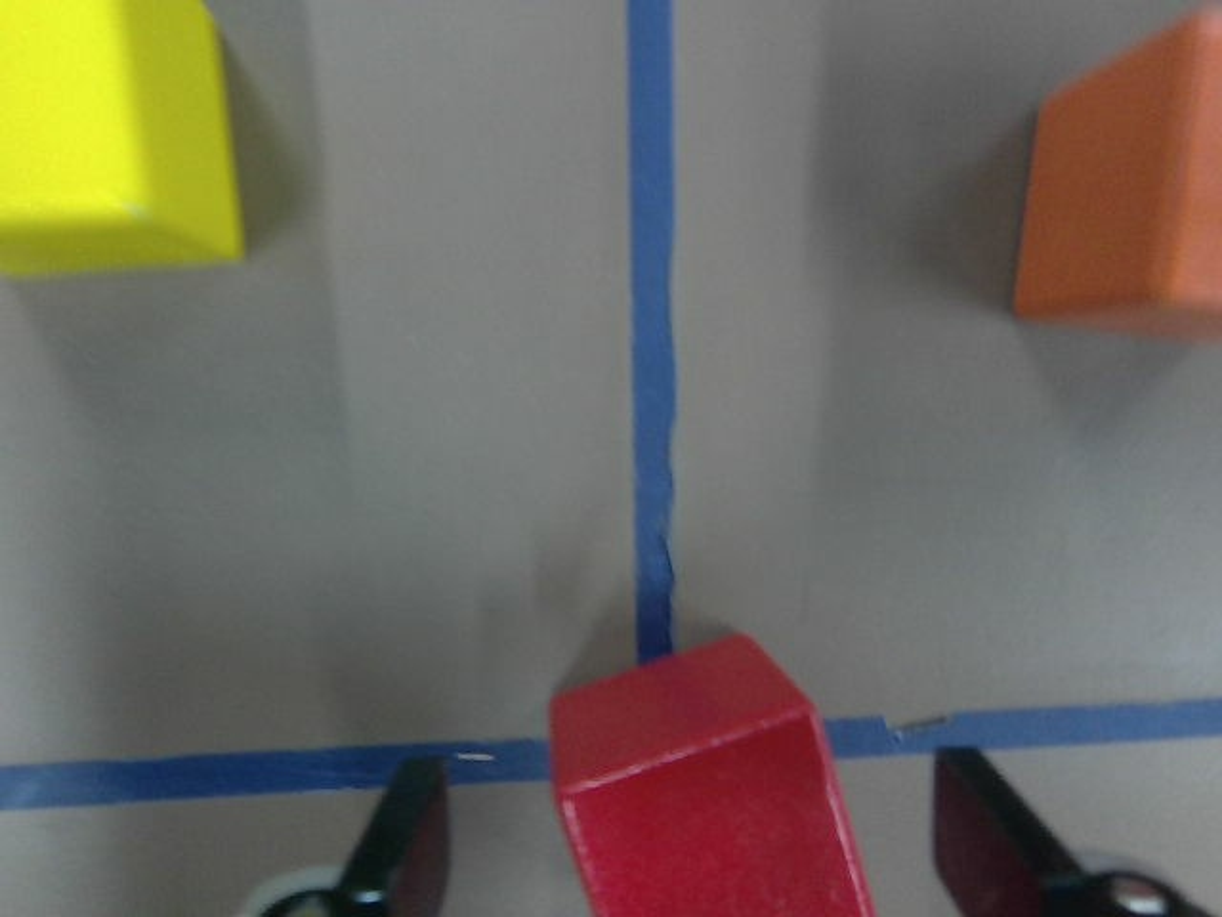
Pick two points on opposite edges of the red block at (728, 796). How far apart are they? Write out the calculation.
Physical size ≈ 4.8 cm
Edges: (570, 841), (833, 768)
Size in the image = √((833 - 570)² + (841 - 768)²) = 273 px
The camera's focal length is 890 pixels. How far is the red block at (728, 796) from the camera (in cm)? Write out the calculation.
Distance = focal length · physical size / size in the image = 890 · 4.8 / 273 = 15.6 cm
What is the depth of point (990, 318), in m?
0.202
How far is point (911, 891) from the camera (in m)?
0.132
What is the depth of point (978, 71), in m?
0.195
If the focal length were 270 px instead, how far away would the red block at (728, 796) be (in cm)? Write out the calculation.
Distance = focal length · physical size / size in the image = 270 · 4.8 / 273 = 4.7 cm
